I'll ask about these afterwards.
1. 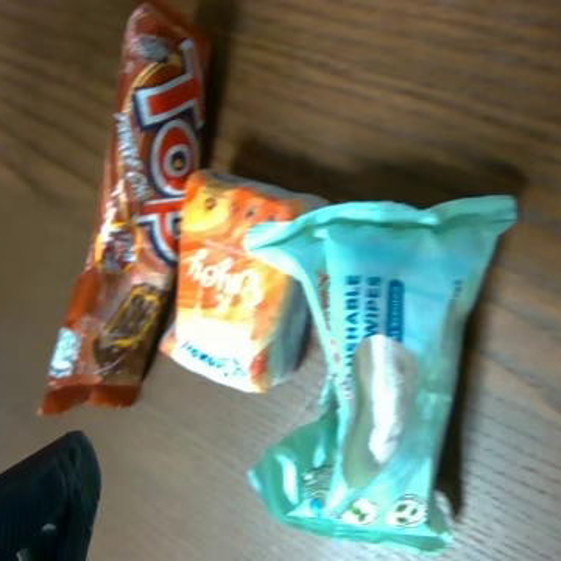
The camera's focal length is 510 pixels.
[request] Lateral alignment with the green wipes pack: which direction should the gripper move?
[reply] right
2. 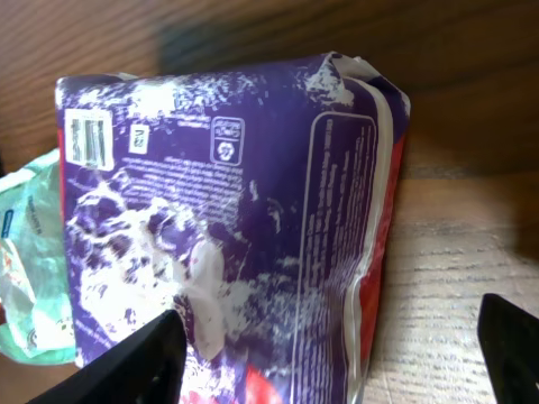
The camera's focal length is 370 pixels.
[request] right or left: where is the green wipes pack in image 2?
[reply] left
